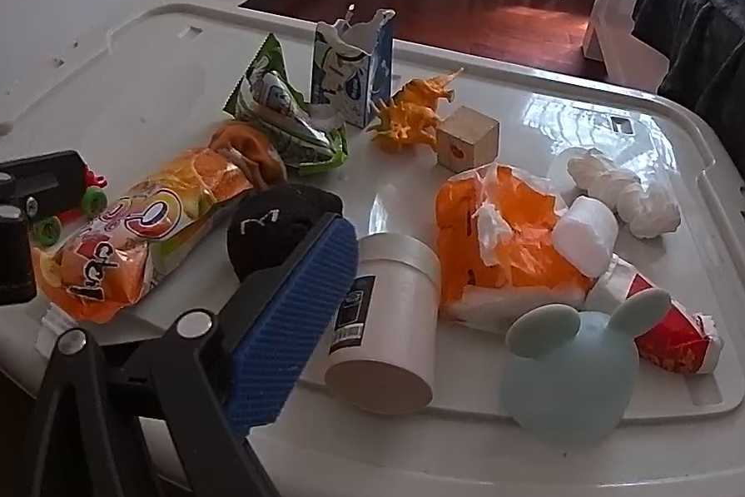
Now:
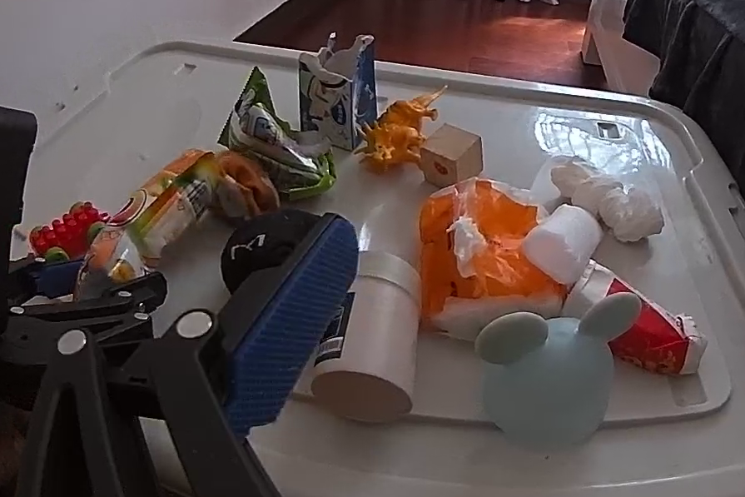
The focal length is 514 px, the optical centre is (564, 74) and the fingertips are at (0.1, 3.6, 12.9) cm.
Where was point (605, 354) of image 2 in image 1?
[631, 350]
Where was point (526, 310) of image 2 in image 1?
[558, 302]
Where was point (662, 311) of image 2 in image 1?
[682, 309]
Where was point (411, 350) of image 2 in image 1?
[432, 339]
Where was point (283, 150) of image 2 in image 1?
[295, 121]
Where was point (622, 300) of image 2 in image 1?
[652, 296]
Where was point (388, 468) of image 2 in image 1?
[402, 463]
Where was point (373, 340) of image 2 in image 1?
[393, 327]
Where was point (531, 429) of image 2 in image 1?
[551, 425]
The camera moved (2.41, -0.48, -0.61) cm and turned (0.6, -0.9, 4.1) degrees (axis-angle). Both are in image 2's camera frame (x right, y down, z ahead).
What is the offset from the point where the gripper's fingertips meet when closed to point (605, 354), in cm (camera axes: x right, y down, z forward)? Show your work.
Same point in image 1: (631, 350)
Lens distortion: too large to triangulate
Depth ≈ 20.7 cm
Right of the camera ≈ 1.8 cm
Down from the camera ≈ 12.6 cm
From the fingertips = (right, down, depth) - fingertips = (1.8, 12.6, 20.7) - (0.1, 3.6, 12.9) = (1.7, 9.0, 7.8) cm
If I closed now, would that point be between the fingertips? no
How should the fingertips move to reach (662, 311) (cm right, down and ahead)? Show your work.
Same point in image 1: (682, 309)
Lens distortion: too large to triangulate
Depth ≈ 25.8 cm
Right of the camera ≈ 5.4 cm
Down from the camera ≈ 13.0 cm
From the fingertips = (right, down, depth) - fingertips = (5.4, 13.0, 25.8) - (0.1, 3.6, 12.9) = (5.3, 9.4, 12.9) cm
If I closed now, would that point be between the fingertips? no
